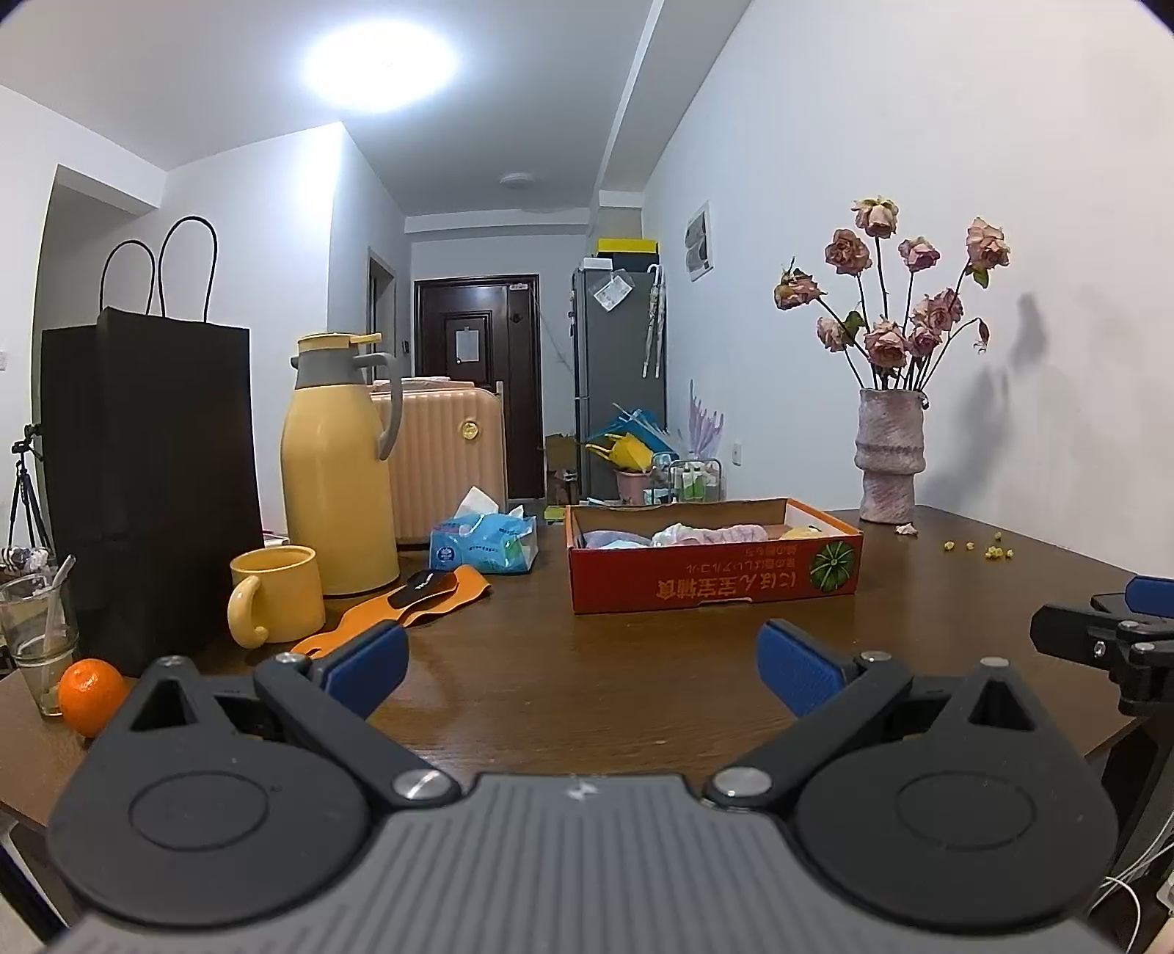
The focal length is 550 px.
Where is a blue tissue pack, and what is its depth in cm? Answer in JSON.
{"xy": [485, 544], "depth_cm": 67.7}
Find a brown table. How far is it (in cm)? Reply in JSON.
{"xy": [588, 683], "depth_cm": 40.6}
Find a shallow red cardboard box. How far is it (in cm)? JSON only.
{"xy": [716, 580], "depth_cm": 54.1}
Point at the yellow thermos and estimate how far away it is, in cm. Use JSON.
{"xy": [334, 470], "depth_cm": 57.0}
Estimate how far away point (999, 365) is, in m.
0.765
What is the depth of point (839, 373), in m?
1.369
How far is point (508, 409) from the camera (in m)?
4.914
